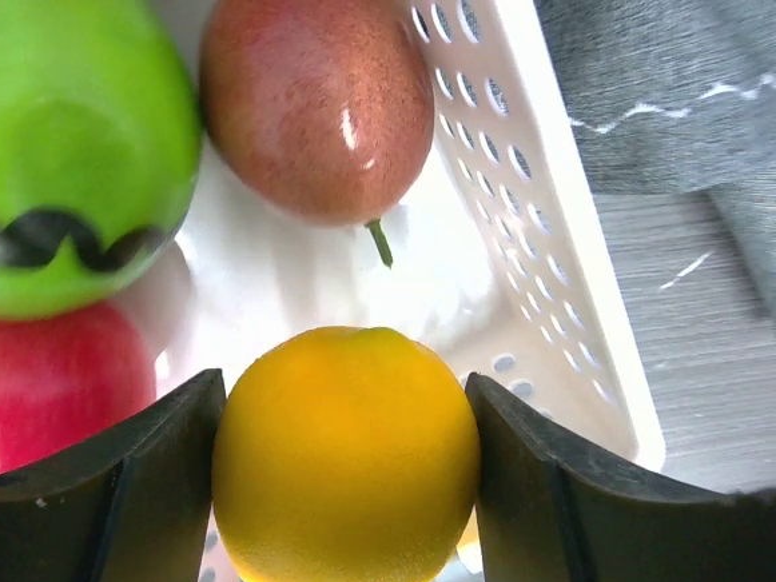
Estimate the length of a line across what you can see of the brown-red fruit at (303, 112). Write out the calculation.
True size: about 5.5 cm
Edge pixels: (203, 112), (433, 112)
Size in the image = 433 - 203 = 230 px
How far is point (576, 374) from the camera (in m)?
0.158
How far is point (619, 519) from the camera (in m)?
0.061
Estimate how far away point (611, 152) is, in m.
0.151
